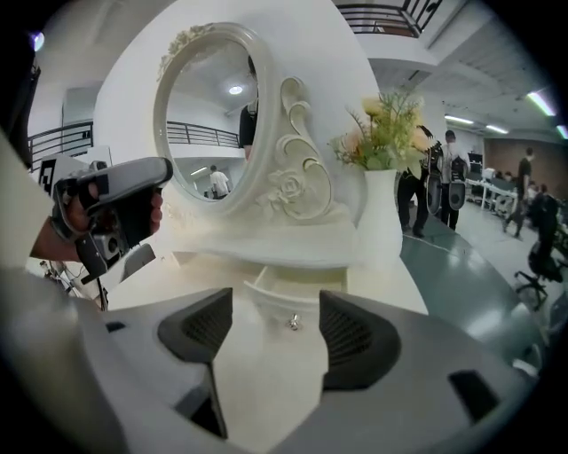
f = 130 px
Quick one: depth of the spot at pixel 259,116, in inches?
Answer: ~9.3 inches
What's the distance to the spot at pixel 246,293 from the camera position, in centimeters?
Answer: ~28.7 centimeters
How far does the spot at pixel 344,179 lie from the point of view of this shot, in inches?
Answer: ~10.4 inches
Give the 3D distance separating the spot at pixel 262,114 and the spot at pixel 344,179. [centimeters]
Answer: ~22.3 centimeters
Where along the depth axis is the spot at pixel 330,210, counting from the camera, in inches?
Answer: ~11.4 inches
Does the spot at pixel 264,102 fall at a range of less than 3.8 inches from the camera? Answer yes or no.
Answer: no
